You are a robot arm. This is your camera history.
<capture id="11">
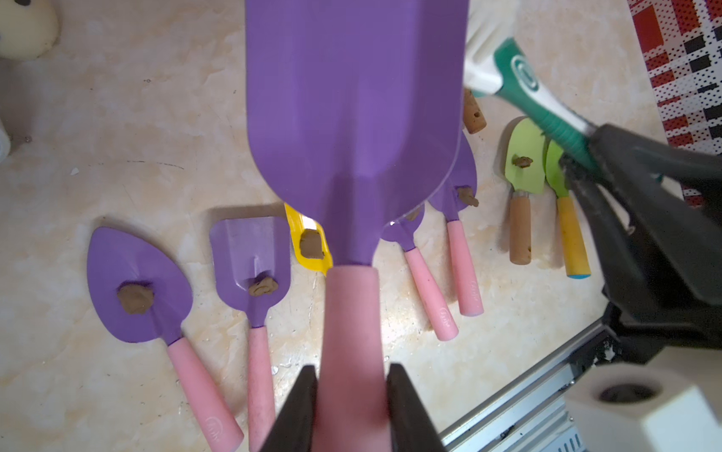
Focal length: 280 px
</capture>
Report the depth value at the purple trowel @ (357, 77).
10.0 centimetres
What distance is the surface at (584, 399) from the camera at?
11.9 centimetres
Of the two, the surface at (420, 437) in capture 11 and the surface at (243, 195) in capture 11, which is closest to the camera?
The surface at (420, 437) in capture 11
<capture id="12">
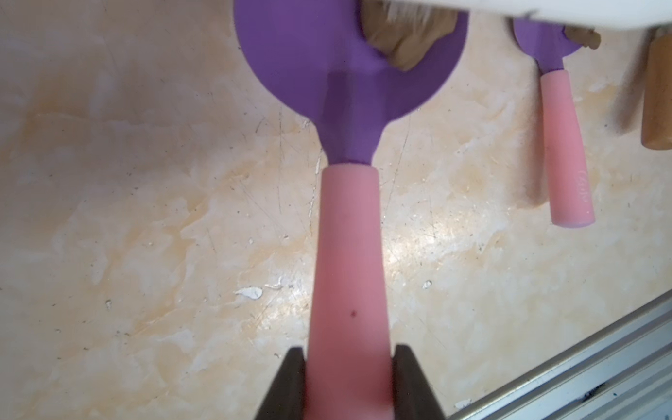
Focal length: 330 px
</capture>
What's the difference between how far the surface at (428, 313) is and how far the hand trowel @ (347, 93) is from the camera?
15.3 centimetres
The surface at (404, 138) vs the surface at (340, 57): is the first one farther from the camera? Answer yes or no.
Yes
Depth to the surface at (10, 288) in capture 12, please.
20.2 centimetres
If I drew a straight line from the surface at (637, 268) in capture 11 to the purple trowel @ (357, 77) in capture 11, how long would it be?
15.8 centimetres
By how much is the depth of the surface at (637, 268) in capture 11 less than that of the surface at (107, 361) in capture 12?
7.7 centimetres
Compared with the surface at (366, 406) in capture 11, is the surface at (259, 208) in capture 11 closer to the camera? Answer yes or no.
No
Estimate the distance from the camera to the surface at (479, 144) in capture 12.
23.4 centimetres
